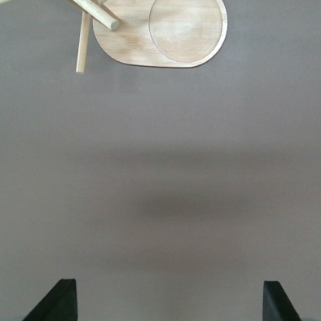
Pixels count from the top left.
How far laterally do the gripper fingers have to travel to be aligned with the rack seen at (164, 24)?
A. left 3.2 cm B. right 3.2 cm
A
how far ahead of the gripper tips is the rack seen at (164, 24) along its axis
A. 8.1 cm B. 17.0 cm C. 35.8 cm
C
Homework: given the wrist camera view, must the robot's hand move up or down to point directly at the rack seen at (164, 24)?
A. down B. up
B
